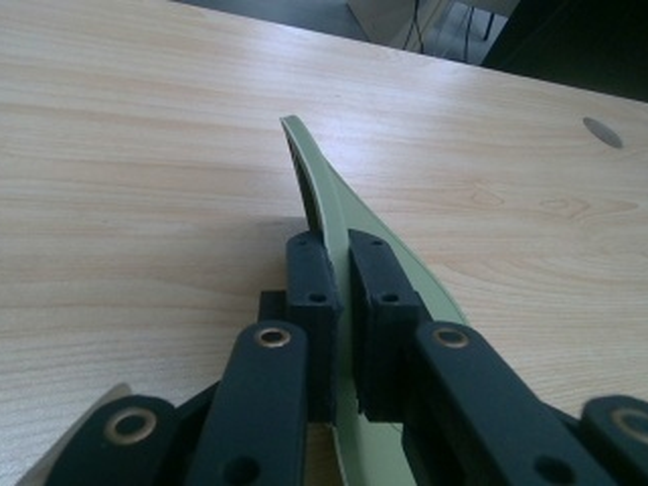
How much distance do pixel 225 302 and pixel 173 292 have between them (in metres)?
0.022

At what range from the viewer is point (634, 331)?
28.6 centimetres

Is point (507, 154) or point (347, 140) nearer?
point (347, 140)

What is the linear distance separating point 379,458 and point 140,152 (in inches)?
7.13

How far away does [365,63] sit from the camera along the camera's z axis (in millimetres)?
370

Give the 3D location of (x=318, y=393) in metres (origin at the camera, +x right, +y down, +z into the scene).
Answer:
(-0.001, 0.027, 0.080)

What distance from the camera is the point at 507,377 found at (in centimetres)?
6.4

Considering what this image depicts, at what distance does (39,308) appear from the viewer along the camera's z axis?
0.150 meters

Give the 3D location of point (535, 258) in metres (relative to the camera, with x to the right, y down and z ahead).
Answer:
(0.135, 0.010, 0.292)

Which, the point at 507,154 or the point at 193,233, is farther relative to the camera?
the point at 507,154

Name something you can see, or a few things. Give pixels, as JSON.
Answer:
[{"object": "tilted plate", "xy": [325, 207]}]

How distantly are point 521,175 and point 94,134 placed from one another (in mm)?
305

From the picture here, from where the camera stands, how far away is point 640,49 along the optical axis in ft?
4.020

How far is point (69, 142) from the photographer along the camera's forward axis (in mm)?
199

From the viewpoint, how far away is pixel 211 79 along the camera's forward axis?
0.273 meters

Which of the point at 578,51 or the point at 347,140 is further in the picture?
the point at 578,51

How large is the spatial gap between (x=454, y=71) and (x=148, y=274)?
14.56 inches

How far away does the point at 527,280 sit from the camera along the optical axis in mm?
274
